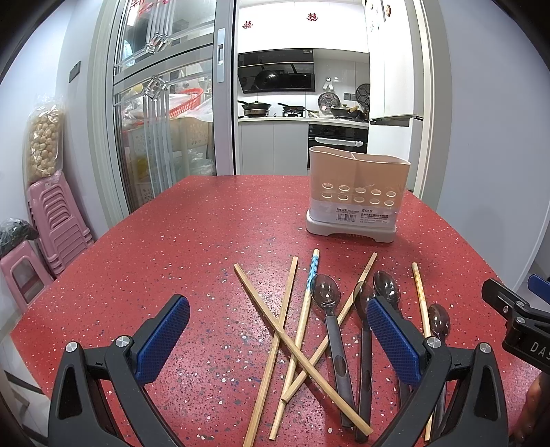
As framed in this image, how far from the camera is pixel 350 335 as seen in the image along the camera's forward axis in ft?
0.58

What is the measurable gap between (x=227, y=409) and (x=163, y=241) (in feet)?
0.94

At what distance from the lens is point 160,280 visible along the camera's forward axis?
9.46 inches

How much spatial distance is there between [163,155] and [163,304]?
763mm

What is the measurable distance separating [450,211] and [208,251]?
0.71 meters

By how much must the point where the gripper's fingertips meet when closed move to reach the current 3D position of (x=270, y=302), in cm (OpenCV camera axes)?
(-0.7, 3.7, 8.6)

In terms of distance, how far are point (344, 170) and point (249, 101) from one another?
2.53m

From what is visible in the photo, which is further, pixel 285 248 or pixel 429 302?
pixel 285 248

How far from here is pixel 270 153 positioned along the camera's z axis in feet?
6.69

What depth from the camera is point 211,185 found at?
59.9 centimetres

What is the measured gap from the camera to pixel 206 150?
0.88 m

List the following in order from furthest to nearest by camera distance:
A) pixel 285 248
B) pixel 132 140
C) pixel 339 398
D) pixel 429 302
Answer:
pixel 132 140 > pixel 285 248 > pixel 429 302 > pixel 339 398

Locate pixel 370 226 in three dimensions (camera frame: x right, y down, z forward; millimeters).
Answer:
(148, -13, 315)

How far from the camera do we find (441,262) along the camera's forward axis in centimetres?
26.2

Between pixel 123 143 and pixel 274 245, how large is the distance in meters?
1.02

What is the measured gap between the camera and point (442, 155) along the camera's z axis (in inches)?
17.73

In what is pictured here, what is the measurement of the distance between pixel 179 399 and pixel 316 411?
0.11m

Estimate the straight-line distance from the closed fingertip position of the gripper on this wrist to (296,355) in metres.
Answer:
0.07

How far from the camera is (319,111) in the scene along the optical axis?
6.983 feet

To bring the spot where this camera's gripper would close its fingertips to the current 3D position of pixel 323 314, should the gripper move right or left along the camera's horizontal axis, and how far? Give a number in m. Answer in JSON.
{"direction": "right", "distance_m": 0.048}

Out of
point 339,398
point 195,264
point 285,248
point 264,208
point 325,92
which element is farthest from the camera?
point 325,92

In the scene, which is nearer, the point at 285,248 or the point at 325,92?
the point at 285,248

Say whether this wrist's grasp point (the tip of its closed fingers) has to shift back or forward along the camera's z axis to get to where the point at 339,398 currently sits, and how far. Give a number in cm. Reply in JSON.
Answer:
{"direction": "back", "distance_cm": 1.9}

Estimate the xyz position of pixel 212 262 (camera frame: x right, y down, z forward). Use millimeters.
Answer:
(-87, 38, 277)

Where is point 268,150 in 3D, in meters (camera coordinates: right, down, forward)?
(-0.091, -0.853, 2.029)

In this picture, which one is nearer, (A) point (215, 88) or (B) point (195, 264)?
(B) point (195, 264)

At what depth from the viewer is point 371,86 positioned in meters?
1.10
